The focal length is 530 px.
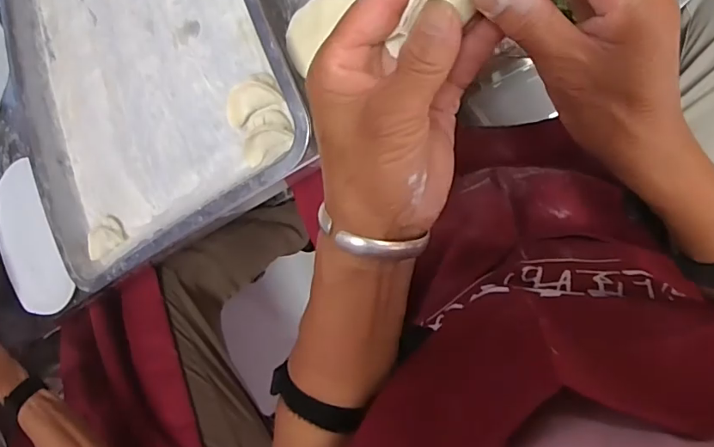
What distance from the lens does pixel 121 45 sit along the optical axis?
507mm

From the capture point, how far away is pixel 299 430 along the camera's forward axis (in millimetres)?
302

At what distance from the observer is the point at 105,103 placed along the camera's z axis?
522 millimetres

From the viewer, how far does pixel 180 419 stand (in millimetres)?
631

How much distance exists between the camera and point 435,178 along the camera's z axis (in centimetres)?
25.1

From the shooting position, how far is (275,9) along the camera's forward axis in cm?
43.9

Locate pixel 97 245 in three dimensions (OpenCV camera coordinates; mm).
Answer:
(-288, 33, 535)

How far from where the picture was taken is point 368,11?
22.2 centimetres

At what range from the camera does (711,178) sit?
8.12 inches

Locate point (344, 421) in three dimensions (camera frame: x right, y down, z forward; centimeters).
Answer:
(-1.2, 11.3, 29.2)

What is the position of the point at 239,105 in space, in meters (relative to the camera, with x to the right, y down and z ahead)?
(-0.103, -0.096, 0.440)

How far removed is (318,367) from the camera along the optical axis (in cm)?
28.7
